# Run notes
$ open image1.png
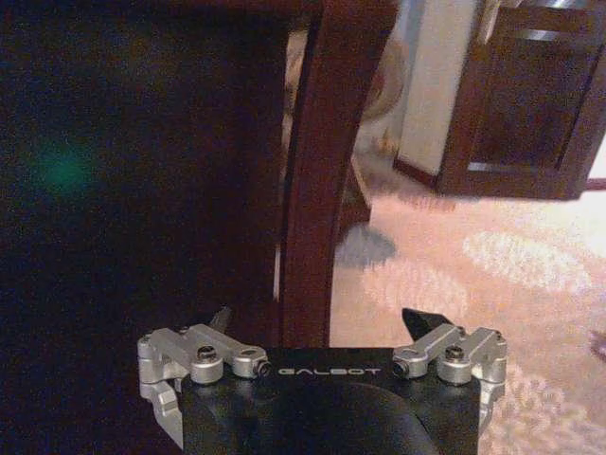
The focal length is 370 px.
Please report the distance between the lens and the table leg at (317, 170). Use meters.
0.42 metres
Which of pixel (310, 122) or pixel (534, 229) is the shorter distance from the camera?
pixel (310, 122)
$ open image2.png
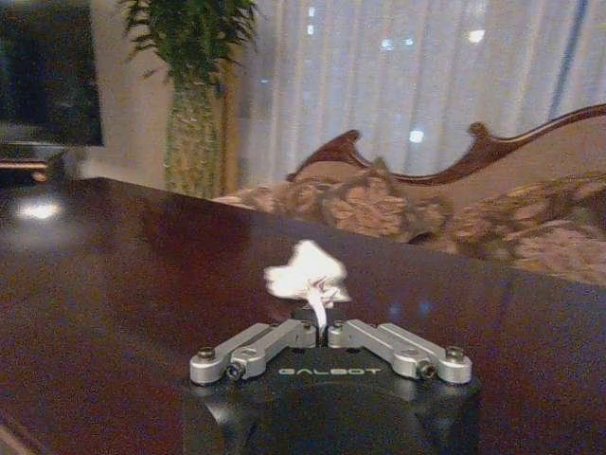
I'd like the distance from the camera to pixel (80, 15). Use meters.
2.05 metres
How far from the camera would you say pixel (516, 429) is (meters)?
0.22 metres
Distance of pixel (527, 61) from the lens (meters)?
1.91 metres
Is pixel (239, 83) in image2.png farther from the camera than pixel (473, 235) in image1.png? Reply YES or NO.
YES
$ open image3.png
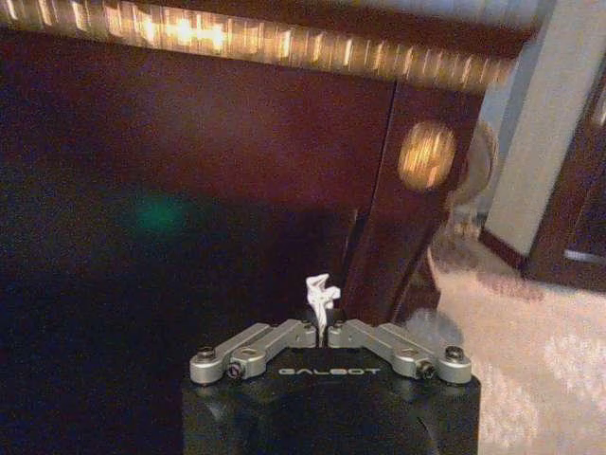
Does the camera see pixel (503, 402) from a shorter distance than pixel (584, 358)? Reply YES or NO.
YES
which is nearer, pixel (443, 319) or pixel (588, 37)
pixel (443, 319)
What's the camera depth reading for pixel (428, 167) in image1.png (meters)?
2.08 metres
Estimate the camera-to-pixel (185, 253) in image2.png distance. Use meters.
0.46 metres
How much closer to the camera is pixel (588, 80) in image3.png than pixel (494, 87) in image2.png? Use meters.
0.40 metres
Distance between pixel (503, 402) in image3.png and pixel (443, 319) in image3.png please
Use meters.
0.37 metres
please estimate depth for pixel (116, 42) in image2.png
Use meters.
2.49 metres
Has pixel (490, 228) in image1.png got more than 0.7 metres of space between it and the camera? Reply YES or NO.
YES
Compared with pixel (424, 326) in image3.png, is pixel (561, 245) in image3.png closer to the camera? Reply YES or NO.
NO
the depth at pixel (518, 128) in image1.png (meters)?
1.91 metres
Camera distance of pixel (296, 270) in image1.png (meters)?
0.48 metres
